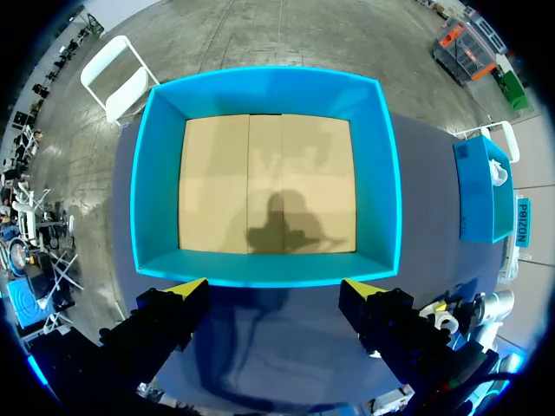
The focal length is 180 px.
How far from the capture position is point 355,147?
1.060 ft

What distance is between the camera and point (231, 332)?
1.116 ft

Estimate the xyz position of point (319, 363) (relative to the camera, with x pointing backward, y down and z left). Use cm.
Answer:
(-34.2, 38.9, -11.2)

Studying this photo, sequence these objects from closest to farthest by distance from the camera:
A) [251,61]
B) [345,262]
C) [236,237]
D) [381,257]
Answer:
[381,257] < [345,262] < [236,237] < [251,61]

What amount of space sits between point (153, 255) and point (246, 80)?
1.023 feet

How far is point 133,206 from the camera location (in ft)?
0.655

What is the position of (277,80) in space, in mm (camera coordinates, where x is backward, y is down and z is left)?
(-230, -204, -3)

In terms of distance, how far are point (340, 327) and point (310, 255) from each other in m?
0.205

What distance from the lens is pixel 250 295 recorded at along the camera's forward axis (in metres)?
0.341

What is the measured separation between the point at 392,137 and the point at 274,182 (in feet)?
0.719

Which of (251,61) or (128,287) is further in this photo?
(251,61)

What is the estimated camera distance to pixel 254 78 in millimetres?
223

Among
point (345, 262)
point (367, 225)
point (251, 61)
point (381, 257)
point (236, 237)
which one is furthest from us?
point (251, 61)

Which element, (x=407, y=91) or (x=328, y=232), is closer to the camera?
(x=328, y=232)

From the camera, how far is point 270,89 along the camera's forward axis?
25.5 centimetres

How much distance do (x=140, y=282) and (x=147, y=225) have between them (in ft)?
0.765

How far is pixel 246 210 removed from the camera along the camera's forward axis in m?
0.336

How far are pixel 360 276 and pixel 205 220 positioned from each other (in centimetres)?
28.1

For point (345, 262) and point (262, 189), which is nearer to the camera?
point (345, 262)

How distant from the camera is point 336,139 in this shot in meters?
0.339

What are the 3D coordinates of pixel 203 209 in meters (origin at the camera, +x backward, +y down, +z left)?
(-0.335, -0.006, 0.140)

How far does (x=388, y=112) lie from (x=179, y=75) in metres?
1.669

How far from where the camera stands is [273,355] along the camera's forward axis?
0.342 m
